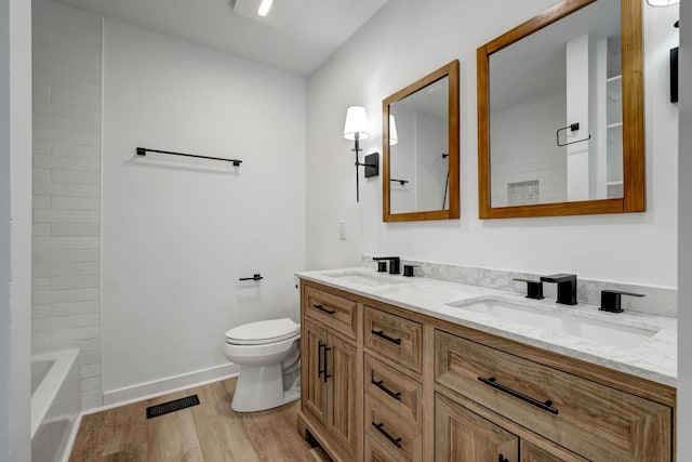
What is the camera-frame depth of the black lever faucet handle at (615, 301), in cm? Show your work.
Edges: (600, 292), (644, 296)
Physical size across the line of sight ≈ 14.1 cm
Size in pixels = √((644 − 600)² + (296 − 292)²) = 44 px
Focal length ≈ 320 px
Depth = focal length × physical size ÷ size in pixels = 320 × 14.1 ÷ 44 = 102.5 cm
